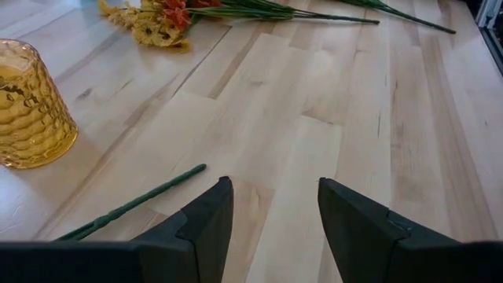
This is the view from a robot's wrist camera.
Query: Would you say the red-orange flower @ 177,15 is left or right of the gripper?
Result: Left.
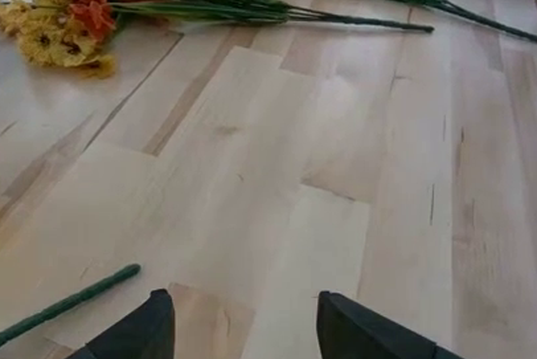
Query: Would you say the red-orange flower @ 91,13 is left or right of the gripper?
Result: Left.
